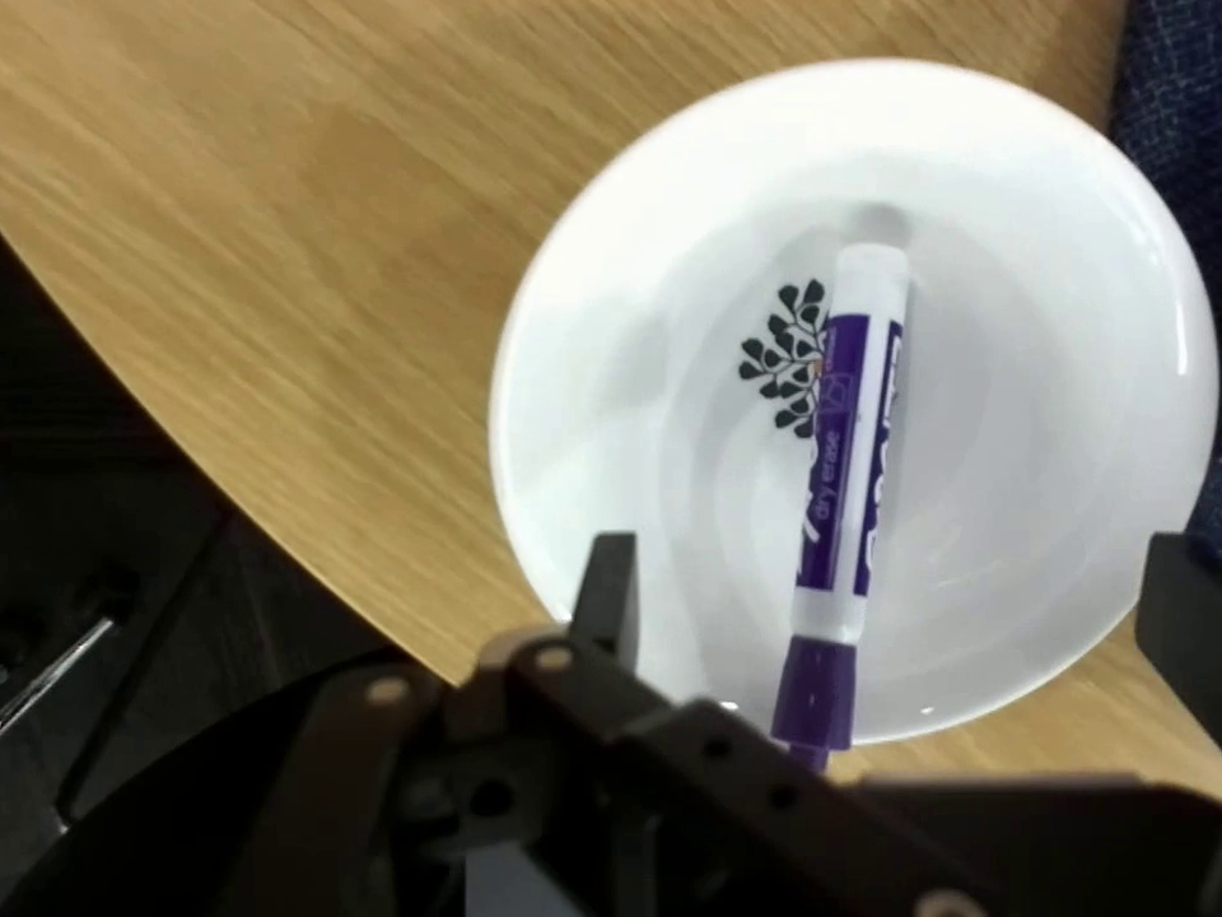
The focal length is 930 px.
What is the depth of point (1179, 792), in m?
0.095
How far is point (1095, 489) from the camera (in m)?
0.217
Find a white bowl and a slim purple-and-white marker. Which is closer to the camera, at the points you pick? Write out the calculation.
White bowl: at (1035, 420), depth ~ 22.6 cm
Slim purple-and-white marker: at (835, 473), depth ~ 19.5 cm
Depths: 19.5 < 22.6
Answer: slim purple-and-white marker
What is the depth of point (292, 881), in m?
0.081
